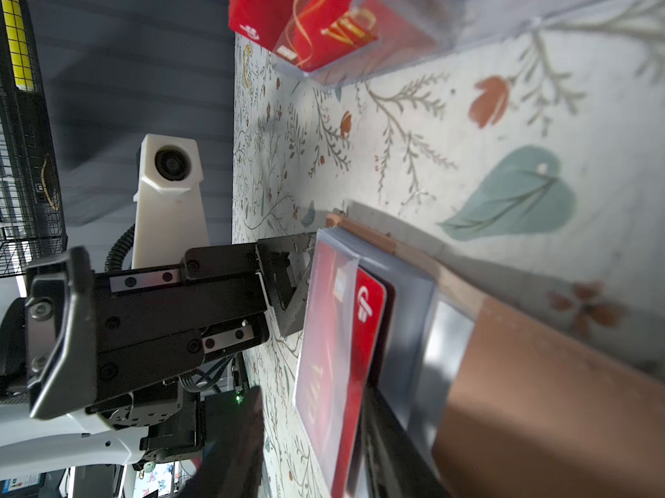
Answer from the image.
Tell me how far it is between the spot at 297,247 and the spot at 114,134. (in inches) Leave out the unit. 21.5
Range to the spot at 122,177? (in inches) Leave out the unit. 20.4
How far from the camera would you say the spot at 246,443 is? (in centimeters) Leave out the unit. 7.0
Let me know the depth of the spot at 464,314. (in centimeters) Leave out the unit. 8.2
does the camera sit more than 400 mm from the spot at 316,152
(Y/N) N
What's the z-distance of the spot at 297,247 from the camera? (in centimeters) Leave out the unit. 16.1
